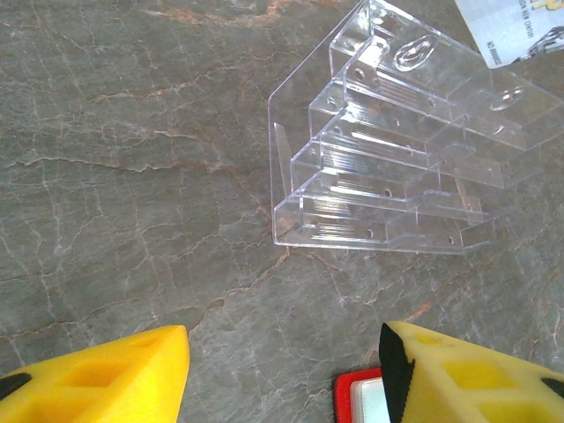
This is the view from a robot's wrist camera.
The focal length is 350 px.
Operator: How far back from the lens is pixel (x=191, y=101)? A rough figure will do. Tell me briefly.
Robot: Maybe 0.21 meters.
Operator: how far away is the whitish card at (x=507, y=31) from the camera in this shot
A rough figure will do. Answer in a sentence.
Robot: That's 0.17 meters.
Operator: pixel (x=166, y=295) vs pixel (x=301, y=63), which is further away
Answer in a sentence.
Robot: Pixel (x=301, y=63) sits farther back.
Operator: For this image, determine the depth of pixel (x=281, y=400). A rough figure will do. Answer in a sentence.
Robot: It's about 0.20 meters away.
